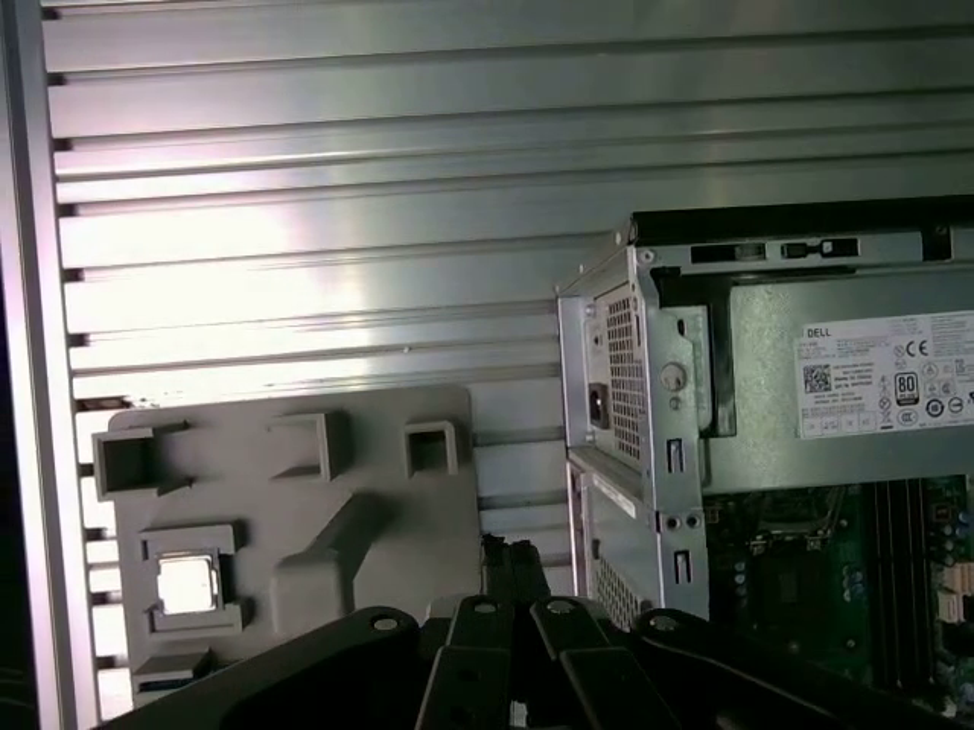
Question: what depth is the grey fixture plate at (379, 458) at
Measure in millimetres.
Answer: Around 367 millimetres.

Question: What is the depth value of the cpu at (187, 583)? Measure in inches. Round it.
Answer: The depth is 14 inches.

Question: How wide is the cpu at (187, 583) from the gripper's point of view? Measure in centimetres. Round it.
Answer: Best guess: 3 centimetres.

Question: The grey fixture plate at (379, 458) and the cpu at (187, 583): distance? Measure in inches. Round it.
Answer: The distance is about 5 inches.

